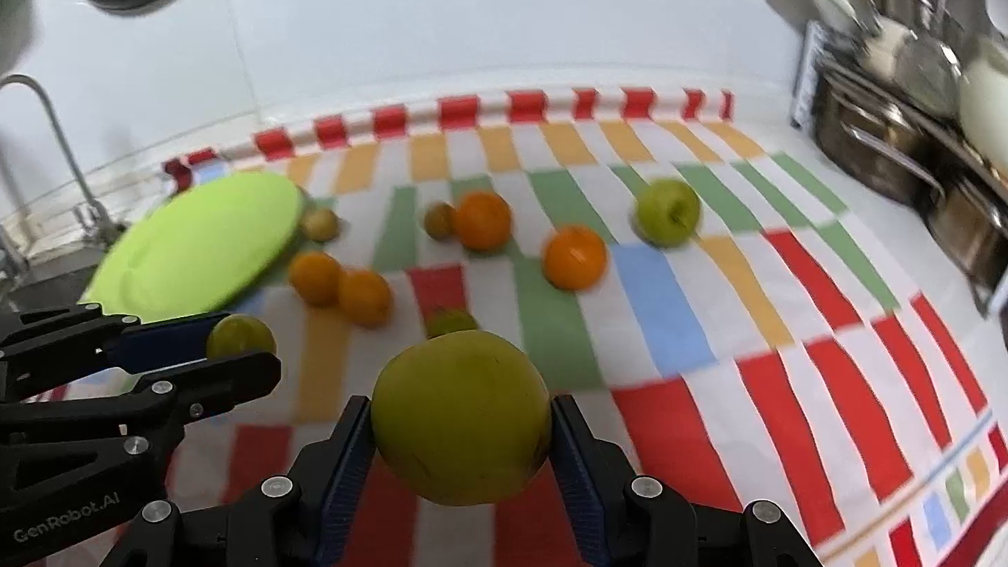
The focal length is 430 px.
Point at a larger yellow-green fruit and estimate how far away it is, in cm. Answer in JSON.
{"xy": [460, 411], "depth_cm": 9.6}
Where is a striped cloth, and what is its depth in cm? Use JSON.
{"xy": [775, 358], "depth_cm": 20.1}
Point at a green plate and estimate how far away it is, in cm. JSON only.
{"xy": [182, 261], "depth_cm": 31.8}
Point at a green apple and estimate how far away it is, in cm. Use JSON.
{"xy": [668, 208], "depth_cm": 25.5}
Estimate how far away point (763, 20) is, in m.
0.370
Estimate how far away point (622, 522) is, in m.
0.067
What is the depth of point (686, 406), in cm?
19.1
